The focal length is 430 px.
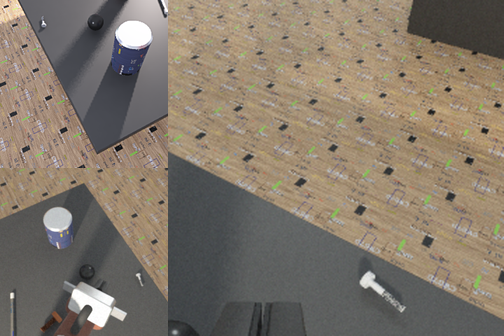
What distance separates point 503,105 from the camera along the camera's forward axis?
211.2 centimetres

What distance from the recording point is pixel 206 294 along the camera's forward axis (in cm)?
29.8

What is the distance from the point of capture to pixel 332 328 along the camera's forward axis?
29.0 centimetres

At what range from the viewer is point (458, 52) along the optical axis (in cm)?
251.7

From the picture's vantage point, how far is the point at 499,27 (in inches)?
94.35

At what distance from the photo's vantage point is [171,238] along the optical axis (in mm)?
331

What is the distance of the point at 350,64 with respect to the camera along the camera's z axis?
7.553 ft

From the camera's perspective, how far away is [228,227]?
34.5 cm

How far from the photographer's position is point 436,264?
4.483 ft
